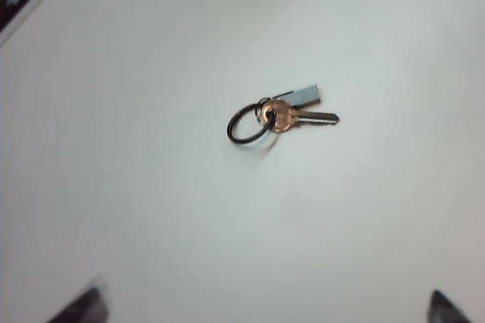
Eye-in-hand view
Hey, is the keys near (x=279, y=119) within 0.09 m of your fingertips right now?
no
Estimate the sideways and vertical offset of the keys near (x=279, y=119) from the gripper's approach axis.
0.010 m to the left, 0.053 m down
